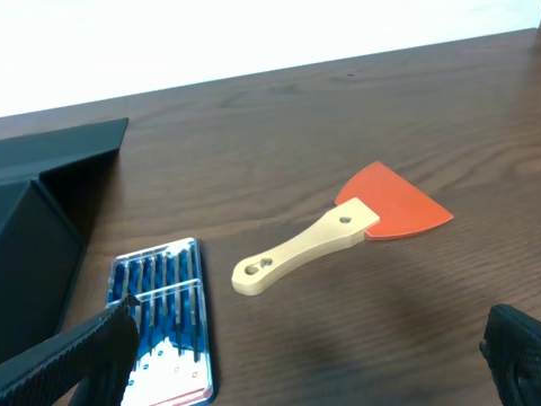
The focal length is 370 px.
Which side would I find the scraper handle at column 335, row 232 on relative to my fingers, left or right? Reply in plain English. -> With the gripper as reference, the scraper handle at column 335, row 232 sits to the right.
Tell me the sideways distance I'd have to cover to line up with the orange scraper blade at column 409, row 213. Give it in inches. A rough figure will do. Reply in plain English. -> Compared with the fingertips, the orange scraper blade at column 409, row 213 sits off to the side by 3 in to the right.
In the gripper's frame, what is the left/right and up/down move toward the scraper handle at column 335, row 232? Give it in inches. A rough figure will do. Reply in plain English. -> The alignment correction needed for the scraper handle at column 335, row 232 in gripper coordinates is 1 in to the right and 3 in down.
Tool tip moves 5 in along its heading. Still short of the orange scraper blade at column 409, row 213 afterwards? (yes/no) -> yes
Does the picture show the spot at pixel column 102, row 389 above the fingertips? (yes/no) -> No.
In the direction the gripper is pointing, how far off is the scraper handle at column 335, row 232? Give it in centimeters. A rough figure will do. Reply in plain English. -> Projected onto the approach axis, the distance from the fingertips to the scraper handle at column 335, row 232 comes to 19 cm.
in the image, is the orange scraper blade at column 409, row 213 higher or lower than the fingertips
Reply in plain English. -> The orange scraper blade at column 409, row 213 is higher in the image.
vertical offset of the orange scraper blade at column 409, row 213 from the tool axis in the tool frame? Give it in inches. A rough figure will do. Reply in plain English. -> The gripper's vertical error to the orange scraper blade at column 409, row 213, expressed in its own frame, is 3 in down.
